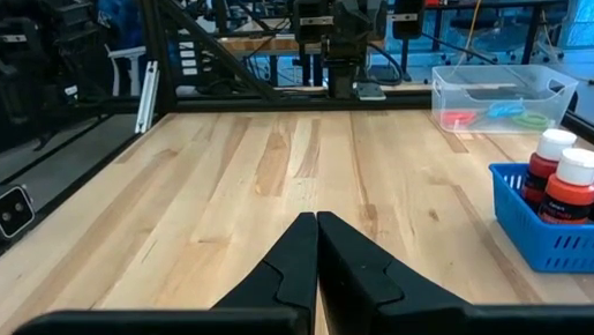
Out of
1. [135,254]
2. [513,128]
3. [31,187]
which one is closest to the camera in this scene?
[135,254]

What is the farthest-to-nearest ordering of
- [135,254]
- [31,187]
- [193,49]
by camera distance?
1. [31,187]
2. [193,49]
3. [135,254]

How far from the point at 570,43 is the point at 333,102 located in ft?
14.051

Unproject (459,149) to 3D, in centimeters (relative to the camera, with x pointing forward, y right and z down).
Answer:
(56.4, 24.1, -2.7)

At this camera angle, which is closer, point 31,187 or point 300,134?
point 300,134

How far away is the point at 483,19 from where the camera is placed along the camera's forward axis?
143.97 inches

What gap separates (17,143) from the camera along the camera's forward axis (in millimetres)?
2907

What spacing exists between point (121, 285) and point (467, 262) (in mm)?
313

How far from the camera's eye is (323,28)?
21.77 inches

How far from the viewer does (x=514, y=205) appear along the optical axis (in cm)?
34.6

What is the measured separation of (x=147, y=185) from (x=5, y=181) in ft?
8.134

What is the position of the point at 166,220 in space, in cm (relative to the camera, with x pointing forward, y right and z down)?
(42.4, -14.8, 5.9)

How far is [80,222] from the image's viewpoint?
42.4cm

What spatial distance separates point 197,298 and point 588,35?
483.7 cm

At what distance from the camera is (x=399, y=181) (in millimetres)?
484

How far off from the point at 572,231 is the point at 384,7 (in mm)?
369

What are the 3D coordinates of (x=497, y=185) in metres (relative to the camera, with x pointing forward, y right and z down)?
(0.381, 0.201, 0.018)

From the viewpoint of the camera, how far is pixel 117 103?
2.581ft

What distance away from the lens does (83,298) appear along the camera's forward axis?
31.8 centimetres

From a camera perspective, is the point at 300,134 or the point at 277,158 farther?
the point at 300,134

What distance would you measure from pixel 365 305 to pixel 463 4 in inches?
156.10

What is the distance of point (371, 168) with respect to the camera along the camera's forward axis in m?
0.520

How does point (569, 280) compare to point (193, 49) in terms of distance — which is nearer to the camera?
point (569, 280)
